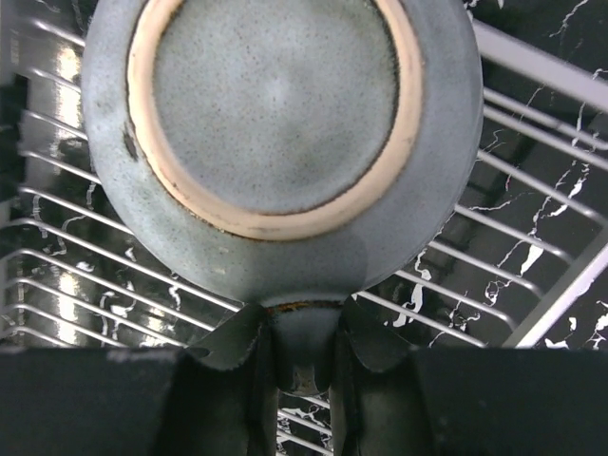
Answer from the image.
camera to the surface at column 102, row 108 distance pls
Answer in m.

I'd estimate 0.083 m.

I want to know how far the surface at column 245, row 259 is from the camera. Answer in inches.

3.4 in or so.

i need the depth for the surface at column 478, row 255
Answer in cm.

Estimated at 24.8 cm.

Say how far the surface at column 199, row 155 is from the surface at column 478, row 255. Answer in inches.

~8.6 in

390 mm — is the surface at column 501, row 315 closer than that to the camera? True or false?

True

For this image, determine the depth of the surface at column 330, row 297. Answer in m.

That's 0.101 m.

